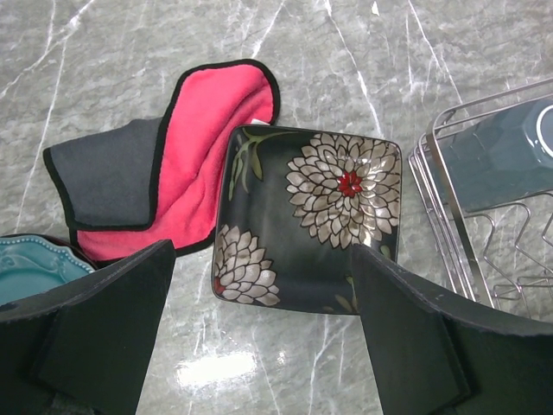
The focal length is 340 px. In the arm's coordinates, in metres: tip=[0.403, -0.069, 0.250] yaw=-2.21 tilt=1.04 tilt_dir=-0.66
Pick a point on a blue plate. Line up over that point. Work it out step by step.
Blue plate: pixel (35, 265)
Going straight down, the gripper lands at: (262, 258)
Gap right in the image ≈ -0.236 m
Gap up in the image ≈ -0.011 m
Image right, in the arm's axes = (cos(yaw), sin(yaw)) = (cos(-2.21), sin(-2.21)) = (-0.597, -0.803)
Image up, in the arm's axes = (-sin(yaw), cos(yaw)) = (0.803, -0.597)
Move = gap right × image right + gap up × image up = -0.236 × (-0.597, -0.803) + (-0.011) × (0.803, -0.597) = (0.132, 0.196) m
Goal = tip + move = (0.403, -0.069) + (0.132, 0.196) = (0.535, 0.127) m
Length of the move = √(0.132² + 0.196²) = 0.236 m
Lined up already (within 0.02 m)? 0.236 ≥ 0.02, so no
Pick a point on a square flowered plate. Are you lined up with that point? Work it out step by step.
Square flowered plate: pixel (306, 194)
Going straight down, the gripper lands at: (262, 258)
Gap right in the image ≈ 0.048 m
Gap up in the image ≈ 0.073 m
Image right, in the arm's axes = (cos(yaw), sin(yaw)) = (cos(-2.21), sin(-2.21)) = (-0.597, -0.803)
Image up, in the arm's axes = (-sin(yaw), cos(yaw)) = (0.803, -0.597)
Move = gap right × image right + gap up × image up = 0.048 × (-0.597, -0.803) + 0.073 × (0.803, -0.597) = (0.030, -0.082) m
Goal = tip + move = (0.403, -0.069) + (0.030, -0.082) = (0.433, -0.151) m
Length of the move = √(0.030² + (-0.082)²) = 0.087 m
Lined up (within 0.02 m)? 0.087 ≥ 0.02, so no
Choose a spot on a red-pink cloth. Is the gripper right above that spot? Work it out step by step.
Red-pink cloth: pixel (218, 98)
Going straight down, the gripper lands at: (262, 258)
Gap right in the image ≈ -0.052 m
Gap up in the image ≈ 0.172 m
Image right, in the arm's axes = (cos(yaw), sin(yaw)) = (cos(-2.21), sin(-2.21)) = (-0.597, -0.803)
Image up, in the arm's axes = (-sin(yaw), cos(yaw)) = (0.803, -0.597)
Move = gap right × image right + gap up × image up = -0.052 × (-0.597, -0.803) + 0.172 × (0.803, -0.597) = (0.169, -0.061) m
Goal = tip + move = (0.403, -0.069) + (0.169, -0.061) = (0.572, -0.130) m
Length of the move = √(0.169² + (-0.061)²) = 0.180 m
Lined up (within 0.02 m)? 0.180 ≥ 0.02, so no
